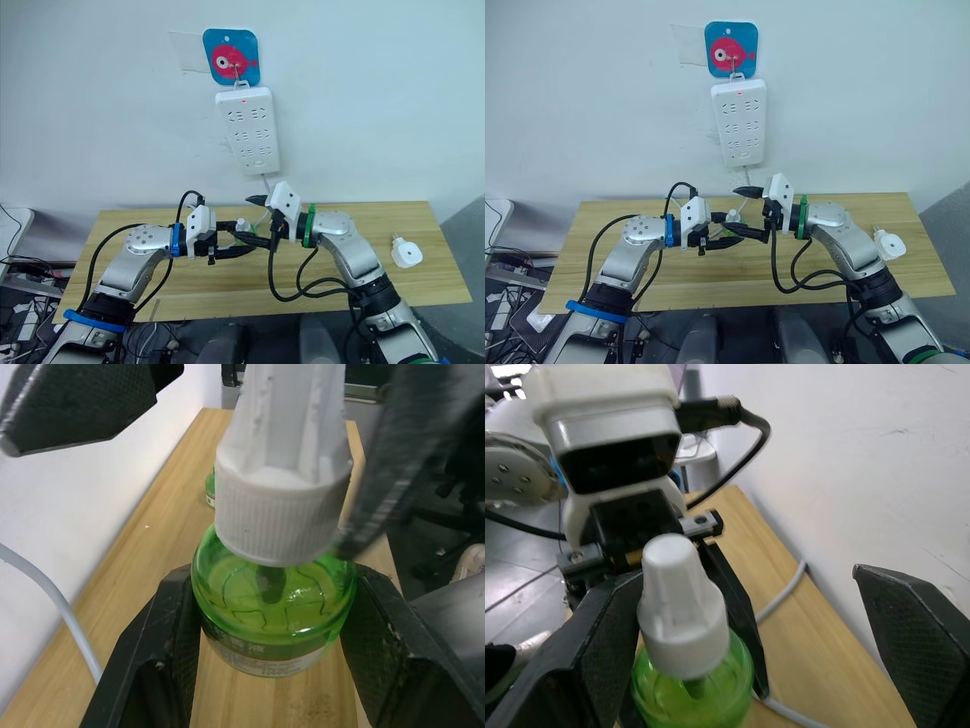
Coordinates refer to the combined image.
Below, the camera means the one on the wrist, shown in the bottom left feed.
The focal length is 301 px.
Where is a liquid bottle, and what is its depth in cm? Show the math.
Location: (273, 606)
Edge pixels: (192, 589), (341, 628)
Size in pixels = √((341 - 192)² + (628 - 589)²) = 154 px
Actual size ≈ 3.7 cm
Distance = focal length · actual size / size in pixels = 301 · 3.7 / 154 = 7.2 cm
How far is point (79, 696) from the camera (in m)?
0.223
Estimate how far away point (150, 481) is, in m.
0.393
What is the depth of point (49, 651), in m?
0.246
